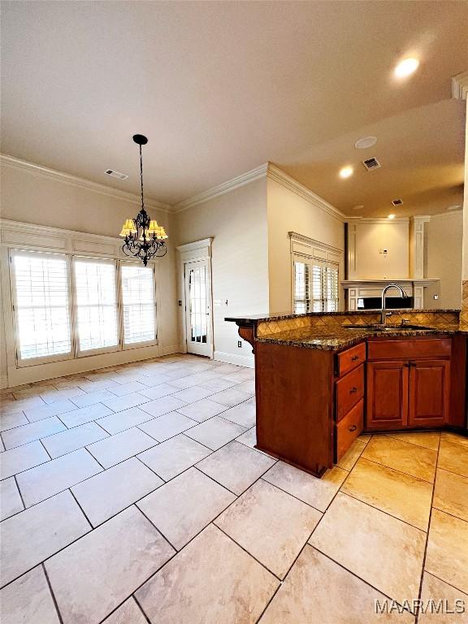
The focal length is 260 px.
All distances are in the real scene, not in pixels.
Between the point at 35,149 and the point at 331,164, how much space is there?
14.8ft

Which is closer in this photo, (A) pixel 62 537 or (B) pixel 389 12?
(A) pixel 62 537

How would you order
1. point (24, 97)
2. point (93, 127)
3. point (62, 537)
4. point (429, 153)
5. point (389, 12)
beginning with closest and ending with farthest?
point (62, 537) → point (389, 12) → point (24, 97) → point (93, 127) → point (429, 153)

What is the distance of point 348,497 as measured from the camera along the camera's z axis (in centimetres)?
161

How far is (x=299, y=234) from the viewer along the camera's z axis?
510 centimetres

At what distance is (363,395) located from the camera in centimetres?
227

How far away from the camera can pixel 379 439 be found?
2.29m

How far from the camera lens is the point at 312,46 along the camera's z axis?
7.32 ft

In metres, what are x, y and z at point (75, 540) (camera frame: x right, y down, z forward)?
(-0.85, 1.22, 1.37)

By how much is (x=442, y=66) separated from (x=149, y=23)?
2691mm

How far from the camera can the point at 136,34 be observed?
2.10 m

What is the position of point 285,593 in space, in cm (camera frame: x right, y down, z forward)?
(22, 120, 109)

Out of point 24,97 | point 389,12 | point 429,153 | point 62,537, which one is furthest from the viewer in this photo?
point 429,153

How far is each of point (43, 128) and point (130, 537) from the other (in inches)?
174

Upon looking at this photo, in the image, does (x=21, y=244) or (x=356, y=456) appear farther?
(x=21, y=244)

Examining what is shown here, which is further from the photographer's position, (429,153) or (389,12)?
(429,153)

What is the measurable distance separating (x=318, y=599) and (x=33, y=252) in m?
5.18

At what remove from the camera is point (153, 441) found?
7.61 feet

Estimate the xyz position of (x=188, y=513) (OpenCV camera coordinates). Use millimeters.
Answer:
(-267, 1197, 1523)

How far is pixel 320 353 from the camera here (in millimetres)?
1774

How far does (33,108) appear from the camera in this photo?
2.89 metres

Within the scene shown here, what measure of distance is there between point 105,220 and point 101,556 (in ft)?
16.8

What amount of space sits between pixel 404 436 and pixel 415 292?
6192 mm
